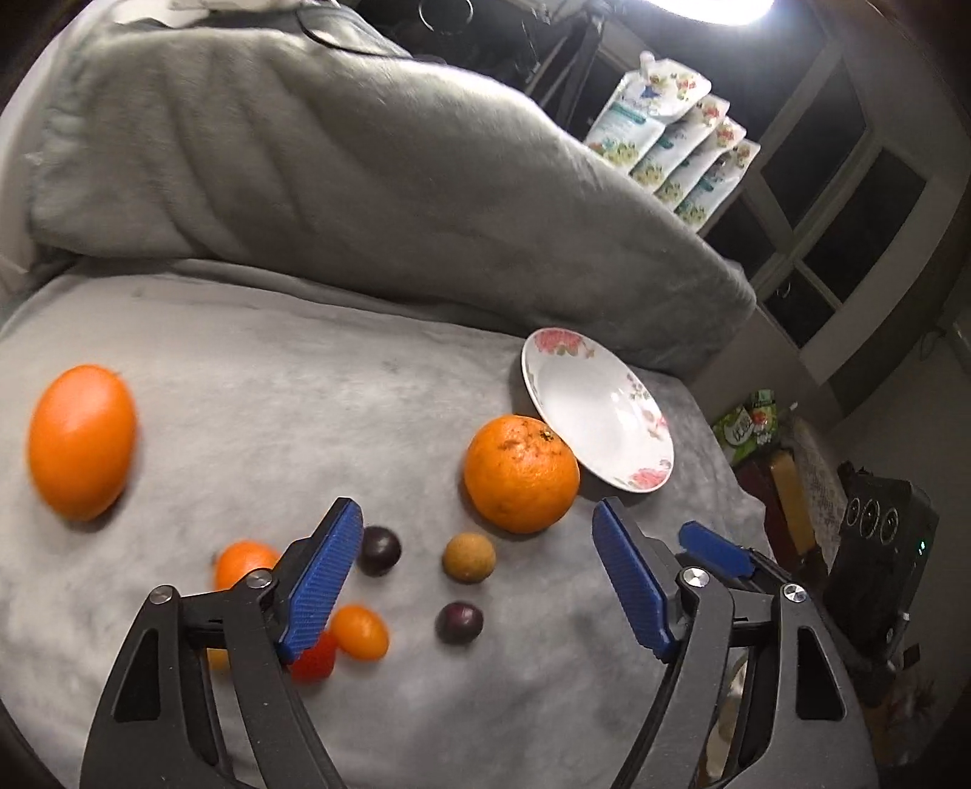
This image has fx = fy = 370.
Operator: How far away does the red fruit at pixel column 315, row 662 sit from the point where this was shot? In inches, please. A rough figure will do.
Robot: Roughly 4 inches
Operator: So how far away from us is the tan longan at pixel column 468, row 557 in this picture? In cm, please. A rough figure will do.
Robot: Roughly 18 centimeters
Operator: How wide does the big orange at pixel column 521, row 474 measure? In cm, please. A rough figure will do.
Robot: Roughly 7 centimeters
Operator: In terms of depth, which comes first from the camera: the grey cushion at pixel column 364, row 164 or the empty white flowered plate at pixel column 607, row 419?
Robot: The grey cushion
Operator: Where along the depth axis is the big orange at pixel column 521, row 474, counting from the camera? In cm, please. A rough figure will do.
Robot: Roughly 20 centimeters
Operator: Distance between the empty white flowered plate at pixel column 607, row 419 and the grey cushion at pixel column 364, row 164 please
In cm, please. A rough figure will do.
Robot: Roughly 31 centimeters
